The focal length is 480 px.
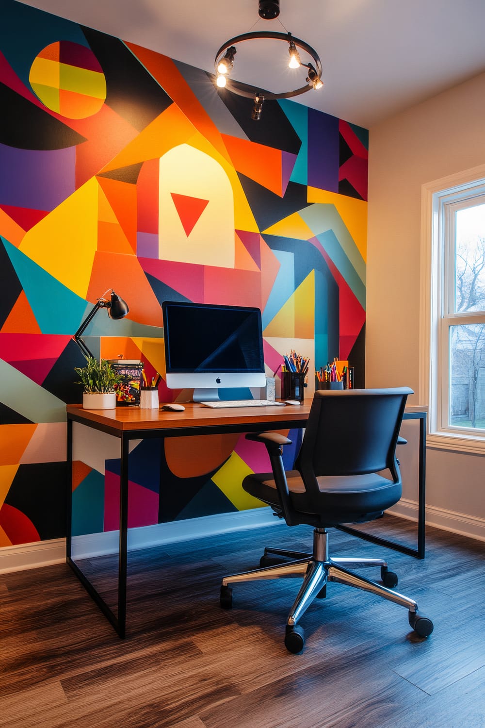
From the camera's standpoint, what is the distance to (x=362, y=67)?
276 cm

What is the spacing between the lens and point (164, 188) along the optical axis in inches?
103

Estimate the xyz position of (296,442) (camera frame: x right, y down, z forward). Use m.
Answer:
(0.35, 0.51, 3.12)

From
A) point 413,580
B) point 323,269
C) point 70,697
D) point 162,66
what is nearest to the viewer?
point 70,697

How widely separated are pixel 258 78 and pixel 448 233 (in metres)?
1.49

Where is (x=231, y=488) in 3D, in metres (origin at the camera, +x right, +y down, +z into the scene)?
(-0.07, 0.73, 2.85)

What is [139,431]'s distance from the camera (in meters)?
1.64

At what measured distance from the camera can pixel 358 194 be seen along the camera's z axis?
11.4 ft

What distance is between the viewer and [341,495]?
1.67 m

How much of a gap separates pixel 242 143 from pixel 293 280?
2.88 ft

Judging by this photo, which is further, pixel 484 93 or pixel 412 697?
pixel 484 93

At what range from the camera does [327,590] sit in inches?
81.8

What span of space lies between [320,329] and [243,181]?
3.50 ft

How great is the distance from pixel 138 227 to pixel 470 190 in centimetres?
196

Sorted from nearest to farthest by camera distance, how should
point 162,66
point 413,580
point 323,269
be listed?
point 413,580 < point 162,66 < point 323,269

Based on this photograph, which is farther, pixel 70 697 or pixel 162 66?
pixel 162 66

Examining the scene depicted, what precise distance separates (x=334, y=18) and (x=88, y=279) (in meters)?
1.75

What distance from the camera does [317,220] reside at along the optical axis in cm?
325

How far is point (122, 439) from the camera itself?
1624 millimetres

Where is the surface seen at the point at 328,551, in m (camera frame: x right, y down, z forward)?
(0.39, 0.86, 2.21)

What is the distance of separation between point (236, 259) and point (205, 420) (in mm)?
1367

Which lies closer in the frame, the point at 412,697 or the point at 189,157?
the point at 412,697

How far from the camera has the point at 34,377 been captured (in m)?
2.27
